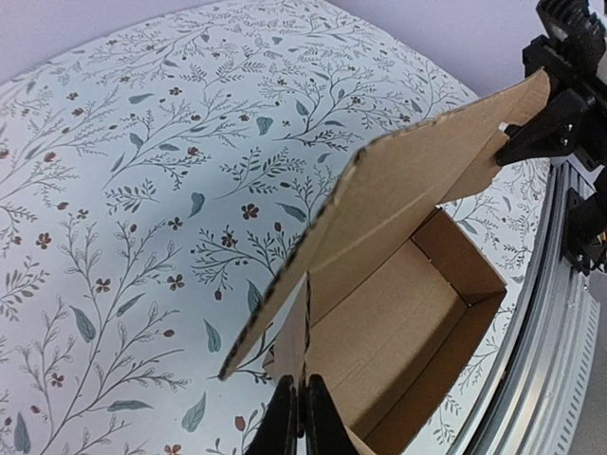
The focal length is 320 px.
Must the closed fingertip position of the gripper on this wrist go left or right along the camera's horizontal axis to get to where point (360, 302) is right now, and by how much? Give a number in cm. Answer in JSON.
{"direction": "right", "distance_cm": 4.7}

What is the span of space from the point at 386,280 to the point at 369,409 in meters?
0.107

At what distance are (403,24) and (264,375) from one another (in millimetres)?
747

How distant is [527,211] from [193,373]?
1.547ft

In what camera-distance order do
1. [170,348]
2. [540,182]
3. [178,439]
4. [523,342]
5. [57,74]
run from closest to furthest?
[178,439] < [170,348] < [523,342] < [57,74] < [540,182]

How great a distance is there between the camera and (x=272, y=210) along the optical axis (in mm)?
299

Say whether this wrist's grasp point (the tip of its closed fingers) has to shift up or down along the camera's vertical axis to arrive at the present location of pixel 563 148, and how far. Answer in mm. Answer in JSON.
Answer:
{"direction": "up", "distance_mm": 106}

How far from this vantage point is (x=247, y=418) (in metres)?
0.201

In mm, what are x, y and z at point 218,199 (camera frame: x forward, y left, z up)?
(293, 76, 22)

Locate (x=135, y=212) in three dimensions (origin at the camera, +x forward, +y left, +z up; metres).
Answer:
(0.265, 0.149, 0.009)

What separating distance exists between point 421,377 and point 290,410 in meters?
0.194

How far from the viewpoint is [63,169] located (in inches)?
10.61

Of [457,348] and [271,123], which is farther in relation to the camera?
[271,123]

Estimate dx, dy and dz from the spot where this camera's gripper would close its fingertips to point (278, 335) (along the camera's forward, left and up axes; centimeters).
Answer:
(12.8, 1.6, -2.8)

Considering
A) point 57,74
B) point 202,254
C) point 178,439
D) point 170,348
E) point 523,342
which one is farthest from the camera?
point 57,74

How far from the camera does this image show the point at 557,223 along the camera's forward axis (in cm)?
40.8

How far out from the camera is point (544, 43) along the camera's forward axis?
6.85 inches

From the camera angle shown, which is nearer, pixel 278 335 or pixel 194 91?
pixel 278 335

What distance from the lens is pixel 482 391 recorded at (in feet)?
0.799

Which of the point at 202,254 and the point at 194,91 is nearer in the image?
the point at 202,254

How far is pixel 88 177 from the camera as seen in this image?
0.272m

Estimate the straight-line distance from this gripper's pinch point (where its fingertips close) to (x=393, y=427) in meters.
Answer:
0.146

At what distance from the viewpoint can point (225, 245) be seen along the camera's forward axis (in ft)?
0.885

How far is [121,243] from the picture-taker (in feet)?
0.813

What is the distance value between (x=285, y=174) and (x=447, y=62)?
0.538 m

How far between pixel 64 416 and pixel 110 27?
1.821 feet

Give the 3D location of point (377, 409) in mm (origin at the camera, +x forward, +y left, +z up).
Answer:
(209, -58, -139)
